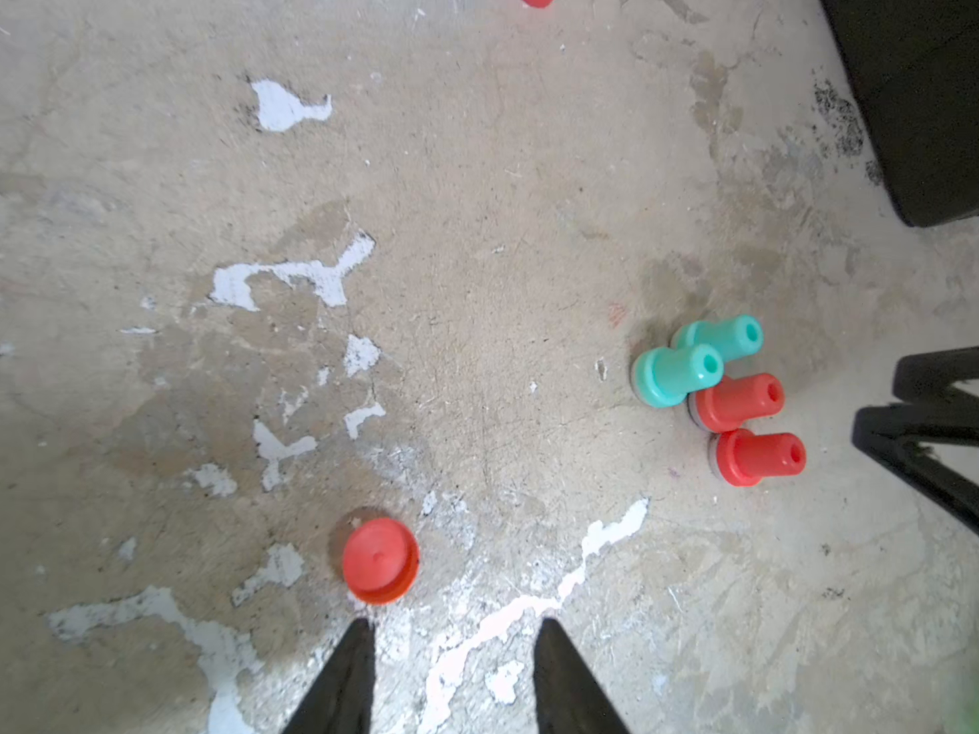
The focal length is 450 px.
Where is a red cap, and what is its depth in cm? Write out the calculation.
Location: (381, 550)
Opposite edges: (342, 561), (419, 561)
Span in the image = 419 - 342 = 77 px
Actual span ~ 2.6 cm
Distance from the camera = focal length * actual span / span in the image = 450 * 2.6 / 77 = 15.2 cm
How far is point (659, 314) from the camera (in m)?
0.229
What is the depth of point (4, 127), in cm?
14.3
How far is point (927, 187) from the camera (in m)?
0.311
